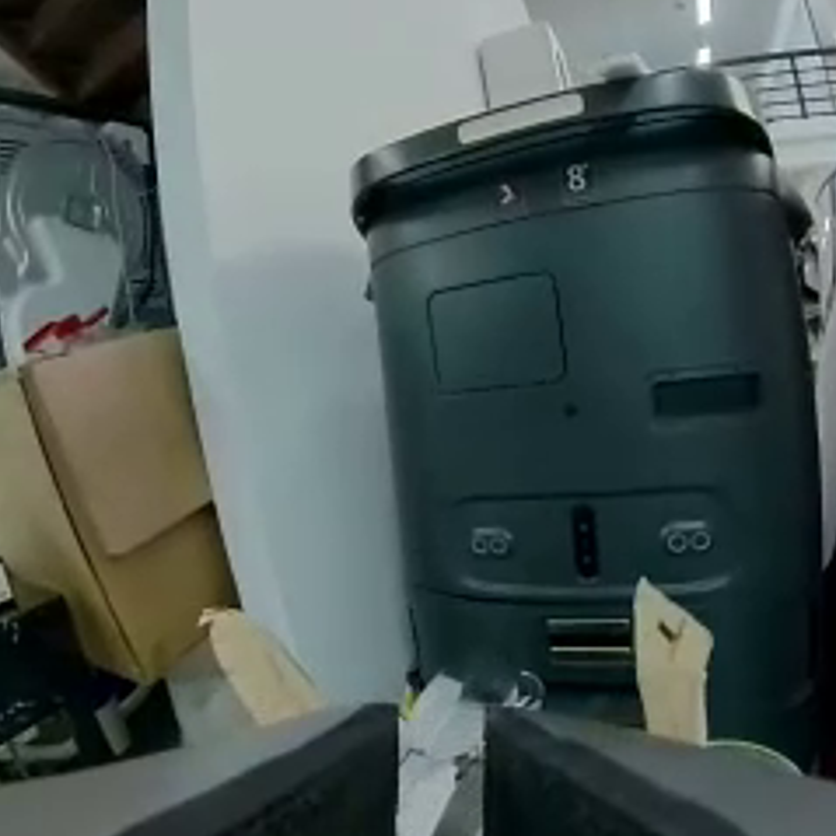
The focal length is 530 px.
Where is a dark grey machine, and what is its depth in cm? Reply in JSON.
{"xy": [592, 421], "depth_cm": 56.2}
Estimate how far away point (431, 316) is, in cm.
61.5
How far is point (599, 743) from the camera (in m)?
0.09
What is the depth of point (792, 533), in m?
0.53
